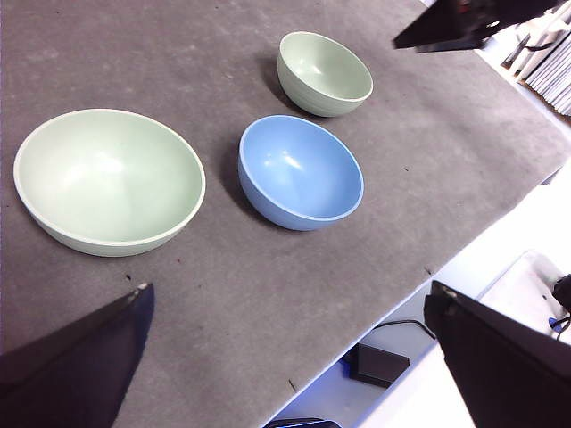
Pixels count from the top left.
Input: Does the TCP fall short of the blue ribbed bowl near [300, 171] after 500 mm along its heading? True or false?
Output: false
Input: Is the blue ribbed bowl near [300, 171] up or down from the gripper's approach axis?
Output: down
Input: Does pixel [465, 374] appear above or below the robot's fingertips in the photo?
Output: below
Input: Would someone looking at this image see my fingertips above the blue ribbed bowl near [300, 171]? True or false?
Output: false
